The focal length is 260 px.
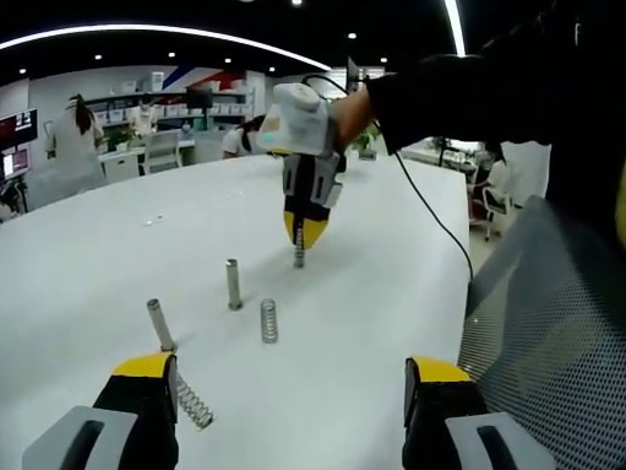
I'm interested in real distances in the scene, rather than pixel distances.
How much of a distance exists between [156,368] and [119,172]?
9.815 ft

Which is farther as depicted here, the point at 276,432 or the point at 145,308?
the point at 145,308

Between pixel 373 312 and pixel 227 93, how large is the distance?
22.189 ft

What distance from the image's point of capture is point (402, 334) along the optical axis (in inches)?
9.83

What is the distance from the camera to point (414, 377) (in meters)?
0.09

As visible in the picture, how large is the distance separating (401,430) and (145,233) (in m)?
0.51

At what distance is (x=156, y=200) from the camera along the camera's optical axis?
627mm

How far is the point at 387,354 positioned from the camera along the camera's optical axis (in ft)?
0.74

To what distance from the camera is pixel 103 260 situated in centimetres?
32.3

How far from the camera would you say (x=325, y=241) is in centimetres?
45.1

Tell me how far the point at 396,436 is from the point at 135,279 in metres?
0.36

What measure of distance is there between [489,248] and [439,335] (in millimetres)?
3000

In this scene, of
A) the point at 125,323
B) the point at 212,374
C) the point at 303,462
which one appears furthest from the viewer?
the point at 125,323

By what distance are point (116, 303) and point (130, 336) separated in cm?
6.8

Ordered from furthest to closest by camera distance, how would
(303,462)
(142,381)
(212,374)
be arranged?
1. (212,374)
2. (303,462)
3. (142,381)

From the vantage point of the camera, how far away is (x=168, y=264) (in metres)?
0.34

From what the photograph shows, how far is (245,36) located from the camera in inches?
145.12

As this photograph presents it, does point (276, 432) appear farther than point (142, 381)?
Yes

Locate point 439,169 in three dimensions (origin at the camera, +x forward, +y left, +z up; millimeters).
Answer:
(1632, -890, 455)

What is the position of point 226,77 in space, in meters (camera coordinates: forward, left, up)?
(5.536, 2.168, 4.065)

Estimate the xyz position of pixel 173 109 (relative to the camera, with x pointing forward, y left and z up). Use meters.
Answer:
(4.396, 2.866, 2.642)

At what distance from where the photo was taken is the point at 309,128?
246 mm

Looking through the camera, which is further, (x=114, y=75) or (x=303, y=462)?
(x=114, y=75)
